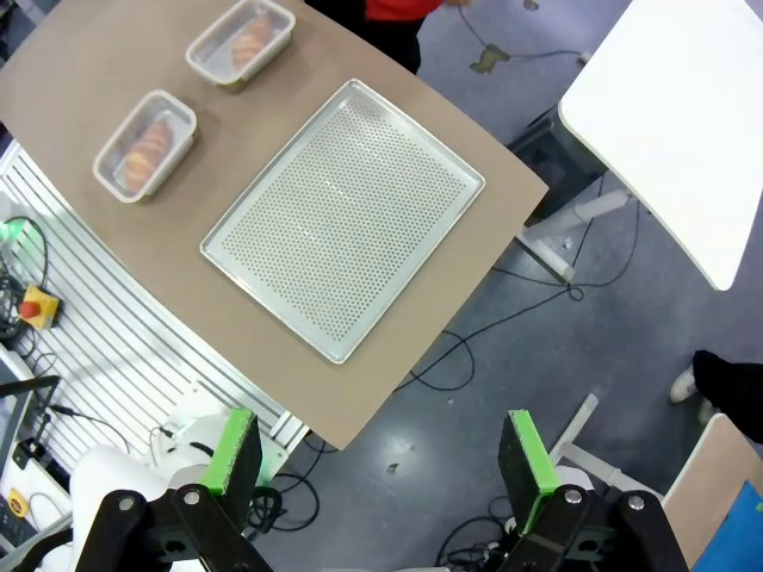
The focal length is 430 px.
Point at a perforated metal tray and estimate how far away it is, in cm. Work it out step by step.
Position in the image: (343, 215)
Endpoints: (267, 309), (418, 124)
Span in pixels = √((418 - 267)² + (309 - 124)²) = 239 px
Physical span ≈ 41.0 cm
Depth = focal length × physical span / span in pixels = 430 × 41.0 / 239 = 73.8 cm
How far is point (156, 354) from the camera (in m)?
0.80
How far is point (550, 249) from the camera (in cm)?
161.8
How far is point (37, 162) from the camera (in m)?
0.65
